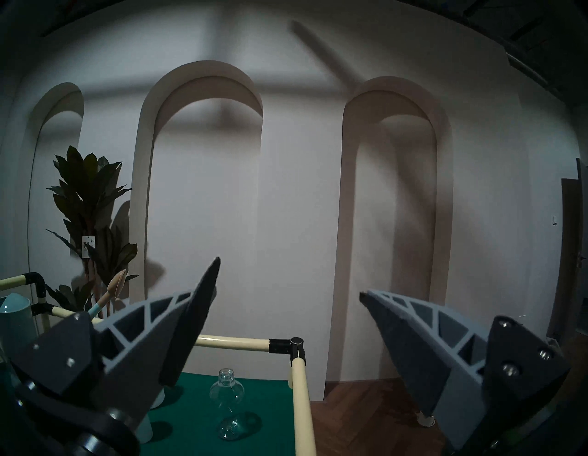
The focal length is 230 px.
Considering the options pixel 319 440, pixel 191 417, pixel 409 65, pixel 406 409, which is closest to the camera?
pixel 191 417

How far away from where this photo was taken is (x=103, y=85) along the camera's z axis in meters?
1.258

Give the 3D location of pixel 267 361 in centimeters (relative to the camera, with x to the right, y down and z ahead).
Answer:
(-14.6, 85.7, 137.6)

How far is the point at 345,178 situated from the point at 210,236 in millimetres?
1025

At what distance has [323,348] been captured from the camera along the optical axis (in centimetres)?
138.5

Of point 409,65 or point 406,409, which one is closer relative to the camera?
point 406,409

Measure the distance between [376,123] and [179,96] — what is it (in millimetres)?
1445

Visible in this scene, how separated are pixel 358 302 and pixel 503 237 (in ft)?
3.946

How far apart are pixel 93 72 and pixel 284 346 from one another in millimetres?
2157

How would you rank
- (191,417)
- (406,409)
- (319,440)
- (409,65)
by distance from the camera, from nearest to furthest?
(191,417) → (319,440) → (406,409) → (409,65)

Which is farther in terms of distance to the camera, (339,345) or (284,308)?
(339,345)

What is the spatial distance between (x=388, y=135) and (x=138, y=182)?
176.9cm

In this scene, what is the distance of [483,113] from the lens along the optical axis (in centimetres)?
141.5

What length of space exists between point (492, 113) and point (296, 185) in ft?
5.502

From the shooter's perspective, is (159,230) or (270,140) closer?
(270,140)

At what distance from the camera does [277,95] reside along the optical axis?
1336 millimetres

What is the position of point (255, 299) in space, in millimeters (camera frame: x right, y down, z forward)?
(-219, 439, 1361)

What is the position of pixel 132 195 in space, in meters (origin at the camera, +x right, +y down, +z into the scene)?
(-0.998, -0.206, 1.319)

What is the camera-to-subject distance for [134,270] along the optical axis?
1386mm

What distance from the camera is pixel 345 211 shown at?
61.69 inches

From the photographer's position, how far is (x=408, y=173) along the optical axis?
1.584m

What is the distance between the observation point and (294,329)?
54.14 inches

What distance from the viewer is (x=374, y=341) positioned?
5.227ft
